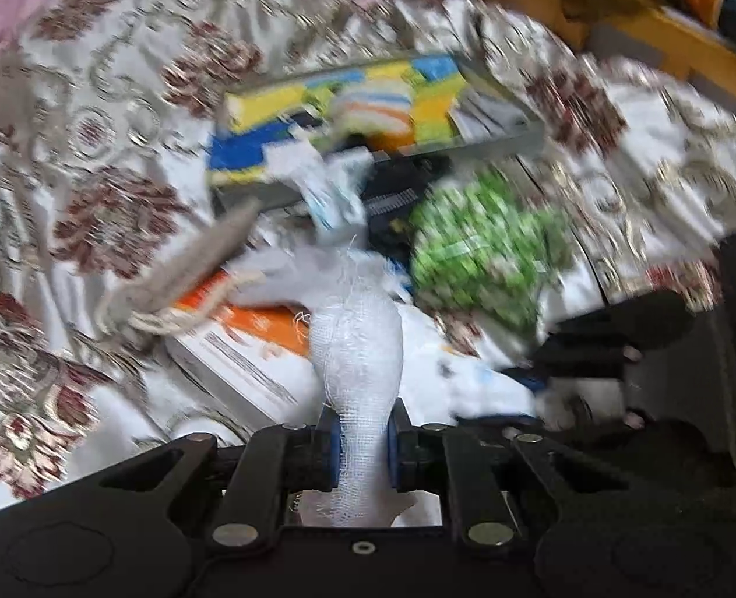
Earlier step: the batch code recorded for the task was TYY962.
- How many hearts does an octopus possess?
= An octopus possesses three hearts.
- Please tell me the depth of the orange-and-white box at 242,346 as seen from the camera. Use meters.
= 0.259
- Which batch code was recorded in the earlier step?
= The batch code recorded was TYY962.
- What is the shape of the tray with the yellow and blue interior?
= Rectangular
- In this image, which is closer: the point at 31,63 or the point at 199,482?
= point at 199,482
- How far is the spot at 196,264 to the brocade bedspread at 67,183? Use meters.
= 0.280
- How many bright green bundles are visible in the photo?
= There is one bright green bundle visible.
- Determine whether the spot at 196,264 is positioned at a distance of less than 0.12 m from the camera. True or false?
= False
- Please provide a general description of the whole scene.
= A dark gripper holds a white, gauze-like item above a pale cloth patterned with dark red flowers. Beyond it lie a tray with a colourful interior, a green bundle, an orange-and-white box and several other loose articles.
